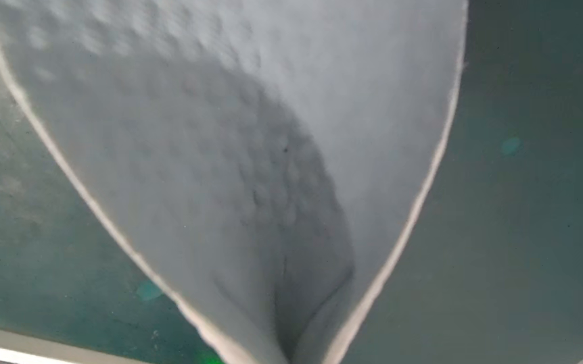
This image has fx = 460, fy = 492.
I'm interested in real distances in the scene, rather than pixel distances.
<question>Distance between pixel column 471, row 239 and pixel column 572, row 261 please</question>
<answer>My estimate is 8.6cm.</answer>
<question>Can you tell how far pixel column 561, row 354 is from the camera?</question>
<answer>Roughly 37.9cm from the viewpoint.</answer>
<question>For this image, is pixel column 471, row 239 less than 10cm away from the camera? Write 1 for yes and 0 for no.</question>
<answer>0</answer>
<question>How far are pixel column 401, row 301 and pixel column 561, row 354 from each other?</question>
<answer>They're about 17.6cm apart.</answer>
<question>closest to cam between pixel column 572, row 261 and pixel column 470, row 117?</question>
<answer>Pixel column 470, row 117 is the nearer one.</answer>
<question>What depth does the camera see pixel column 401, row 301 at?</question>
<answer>It's about 29.7cm away.</answer>
